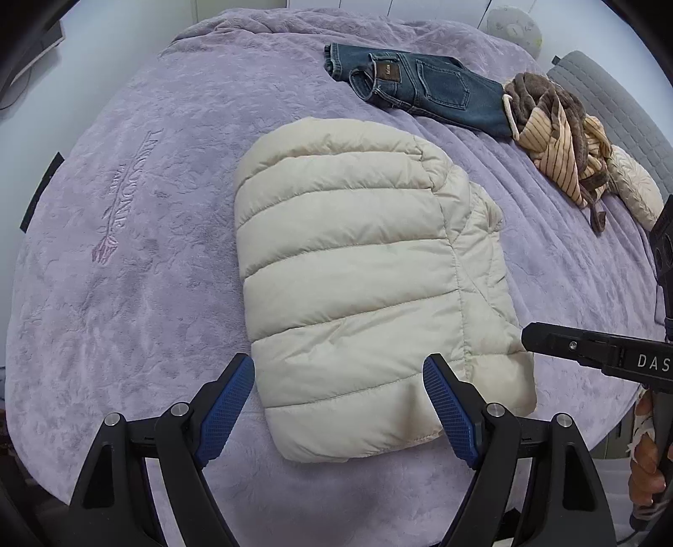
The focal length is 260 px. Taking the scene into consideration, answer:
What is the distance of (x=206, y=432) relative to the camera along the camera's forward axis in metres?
0.065

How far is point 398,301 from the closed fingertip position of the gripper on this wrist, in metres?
0.053

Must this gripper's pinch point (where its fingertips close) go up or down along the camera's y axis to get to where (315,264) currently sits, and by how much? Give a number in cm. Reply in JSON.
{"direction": "up", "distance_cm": 4.9}

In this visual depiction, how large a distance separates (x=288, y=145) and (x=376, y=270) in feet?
0.439

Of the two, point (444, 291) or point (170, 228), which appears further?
point (170, 228)

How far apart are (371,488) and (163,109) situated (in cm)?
64.5

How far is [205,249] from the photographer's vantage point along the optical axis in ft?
0.811

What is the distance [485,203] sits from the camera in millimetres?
204

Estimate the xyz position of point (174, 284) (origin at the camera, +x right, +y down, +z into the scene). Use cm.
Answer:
(-16.9, -0.2, 23.0)

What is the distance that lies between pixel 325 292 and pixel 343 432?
84mm

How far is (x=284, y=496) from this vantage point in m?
0.176

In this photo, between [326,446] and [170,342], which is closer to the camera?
[326,446]

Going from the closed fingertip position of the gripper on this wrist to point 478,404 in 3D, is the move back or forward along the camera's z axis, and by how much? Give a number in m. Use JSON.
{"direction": "back", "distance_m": 0.056}

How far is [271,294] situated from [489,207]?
0.208 metres

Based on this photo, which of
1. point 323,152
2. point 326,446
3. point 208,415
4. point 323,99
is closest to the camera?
point 208,415

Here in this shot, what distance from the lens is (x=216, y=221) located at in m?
0.257

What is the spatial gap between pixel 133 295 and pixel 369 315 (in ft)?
0.819

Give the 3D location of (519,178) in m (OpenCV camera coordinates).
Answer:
(0.364, -0.217, 0.392)

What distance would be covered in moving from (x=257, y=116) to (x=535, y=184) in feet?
1.776

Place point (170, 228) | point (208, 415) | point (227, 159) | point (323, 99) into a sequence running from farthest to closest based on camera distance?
point (323, 99), point (227, 159), point (170, 228), point (208, 415)

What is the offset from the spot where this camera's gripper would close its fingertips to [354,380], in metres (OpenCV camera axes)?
(0.009, 0.018, 0.008)

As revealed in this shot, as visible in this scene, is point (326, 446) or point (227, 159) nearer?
point (326, 446)

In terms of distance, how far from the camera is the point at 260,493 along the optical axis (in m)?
0.175

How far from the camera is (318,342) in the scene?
148 millimetres

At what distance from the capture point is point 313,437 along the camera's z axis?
0.131 m

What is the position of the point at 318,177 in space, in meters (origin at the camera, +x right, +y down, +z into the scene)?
(-0.015, -0.083, 0.184)

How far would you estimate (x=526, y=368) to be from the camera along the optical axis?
14.7 centimetres
